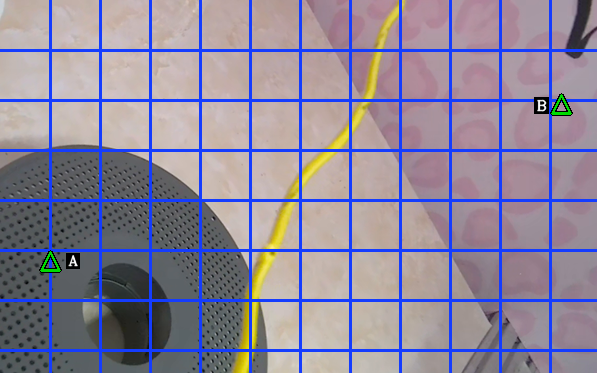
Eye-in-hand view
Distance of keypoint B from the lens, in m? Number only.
0.703
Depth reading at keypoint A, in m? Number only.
0.200
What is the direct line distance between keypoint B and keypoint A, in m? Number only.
0.680
